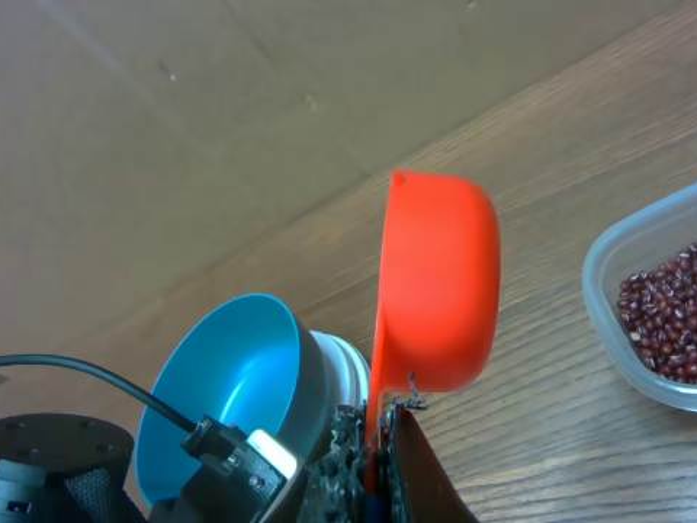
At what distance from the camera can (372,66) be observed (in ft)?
1.600

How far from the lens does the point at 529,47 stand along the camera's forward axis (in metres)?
0.467

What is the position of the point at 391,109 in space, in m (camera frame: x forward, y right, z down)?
(0.522, 0.049, -0.169)

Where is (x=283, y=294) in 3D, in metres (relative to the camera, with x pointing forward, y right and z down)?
(0.554, -0.073, 0.038)

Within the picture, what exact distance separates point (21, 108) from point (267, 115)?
0.261m

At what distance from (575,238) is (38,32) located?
0.532 metres

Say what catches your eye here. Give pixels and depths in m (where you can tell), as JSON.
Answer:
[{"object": "orange scoop", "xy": [433, 284], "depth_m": 0.096}, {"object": "clear tub", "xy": [607, 291]}]

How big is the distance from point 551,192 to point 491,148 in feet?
0.325

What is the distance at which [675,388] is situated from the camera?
0.671 ft

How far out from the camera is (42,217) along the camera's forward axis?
637mm

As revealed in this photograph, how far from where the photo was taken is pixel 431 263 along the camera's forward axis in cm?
9.7

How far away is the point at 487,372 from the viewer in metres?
0.346

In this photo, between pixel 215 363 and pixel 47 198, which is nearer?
pixel 215 363

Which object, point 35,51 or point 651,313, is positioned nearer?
point 651,313

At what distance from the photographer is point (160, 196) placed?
0.612m

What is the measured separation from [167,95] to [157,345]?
33.5 centimetres

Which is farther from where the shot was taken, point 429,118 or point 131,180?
point 131,180

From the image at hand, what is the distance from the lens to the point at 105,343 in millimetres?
760
